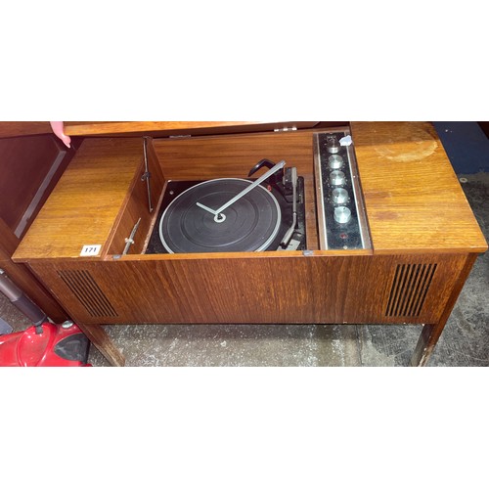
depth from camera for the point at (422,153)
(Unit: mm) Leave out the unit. 1412
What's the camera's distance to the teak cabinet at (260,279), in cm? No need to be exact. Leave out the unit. 138
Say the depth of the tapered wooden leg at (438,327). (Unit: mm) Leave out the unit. 1449
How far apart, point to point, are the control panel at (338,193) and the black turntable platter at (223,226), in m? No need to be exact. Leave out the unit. 0.27
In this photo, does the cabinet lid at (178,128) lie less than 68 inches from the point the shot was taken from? yes
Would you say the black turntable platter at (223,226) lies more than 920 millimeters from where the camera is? yes
